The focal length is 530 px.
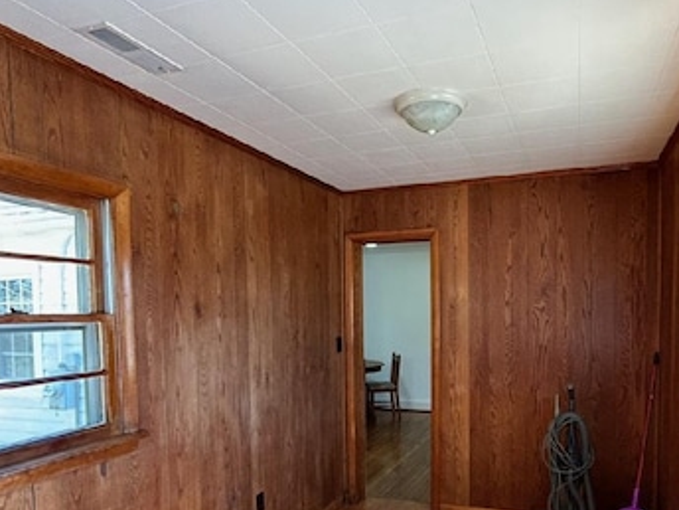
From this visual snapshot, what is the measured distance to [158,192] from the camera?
8.43ft

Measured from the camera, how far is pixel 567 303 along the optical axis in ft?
11.4

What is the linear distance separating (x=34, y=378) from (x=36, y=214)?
0.60m

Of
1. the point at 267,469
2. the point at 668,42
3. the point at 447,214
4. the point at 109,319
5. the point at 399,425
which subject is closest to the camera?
the point at 668,42

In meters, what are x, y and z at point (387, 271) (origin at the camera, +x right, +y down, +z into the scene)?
(0.77, 0.30, 8.03)

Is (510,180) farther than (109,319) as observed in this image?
Yes

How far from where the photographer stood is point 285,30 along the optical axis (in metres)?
1.94

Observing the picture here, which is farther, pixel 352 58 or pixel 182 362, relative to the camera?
pixel 182 362

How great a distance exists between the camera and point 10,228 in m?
2.02

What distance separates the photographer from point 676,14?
1.73 meters

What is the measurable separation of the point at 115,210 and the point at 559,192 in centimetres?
275

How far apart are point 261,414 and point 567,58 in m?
2.44

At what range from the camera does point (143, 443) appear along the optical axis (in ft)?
7.59

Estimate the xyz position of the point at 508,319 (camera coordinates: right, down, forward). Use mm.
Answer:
(1221, 472, 3642)

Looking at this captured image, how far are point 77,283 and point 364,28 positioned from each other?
145 centimetres

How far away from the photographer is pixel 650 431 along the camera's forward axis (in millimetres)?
3165

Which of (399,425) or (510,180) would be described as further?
(399,425)

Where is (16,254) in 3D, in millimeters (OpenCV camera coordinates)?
(-1111, 20, 1998)

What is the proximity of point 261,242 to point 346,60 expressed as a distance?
1451 millimetres

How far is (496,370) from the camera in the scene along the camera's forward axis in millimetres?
3649

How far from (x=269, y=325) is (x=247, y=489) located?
38.9 inches

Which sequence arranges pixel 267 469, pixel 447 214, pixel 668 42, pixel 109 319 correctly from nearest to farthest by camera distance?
pixel 668 42 < pixel 109 319 < pixel 267 469 < pixel 447 214

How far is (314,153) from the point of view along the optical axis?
3.32m
